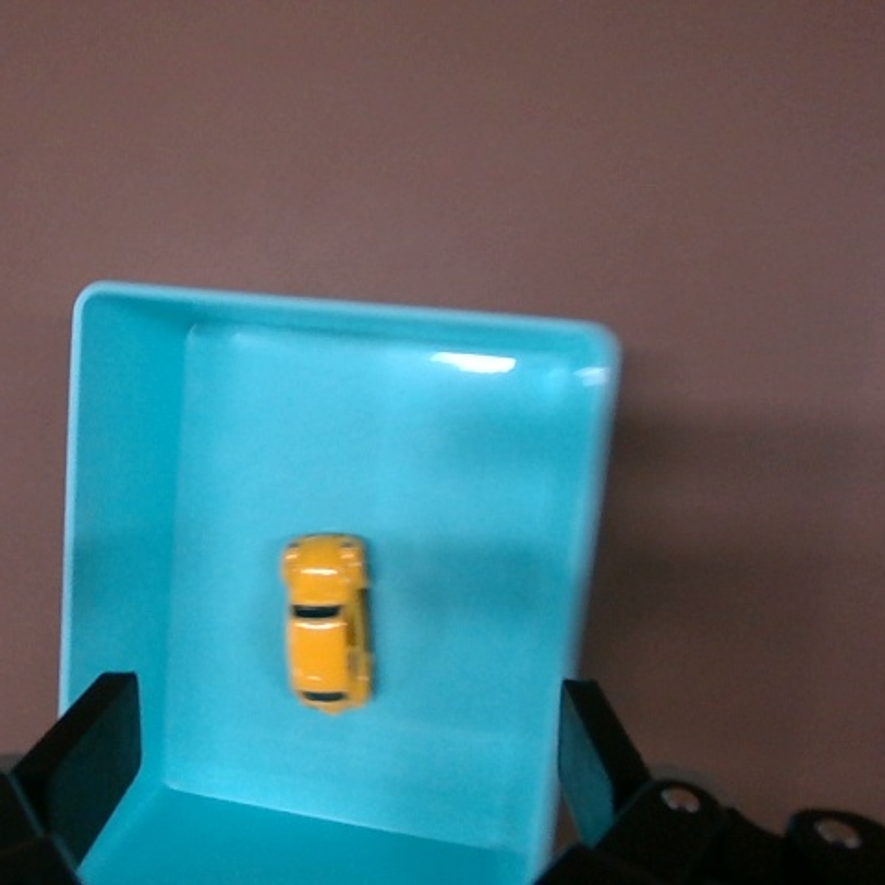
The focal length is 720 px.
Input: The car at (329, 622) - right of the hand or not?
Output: no
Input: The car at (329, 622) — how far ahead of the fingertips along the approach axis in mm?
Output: 231 millimeters
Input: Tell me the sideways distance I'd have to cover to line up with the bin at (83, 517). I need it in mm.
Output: 148 millimeters to the left
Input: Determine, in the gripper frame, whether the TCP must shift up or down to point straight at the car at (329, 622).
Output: down
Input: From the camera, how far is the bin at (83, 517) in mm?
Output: 361 millimeters
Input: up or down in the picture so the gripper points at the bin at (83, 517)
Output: up
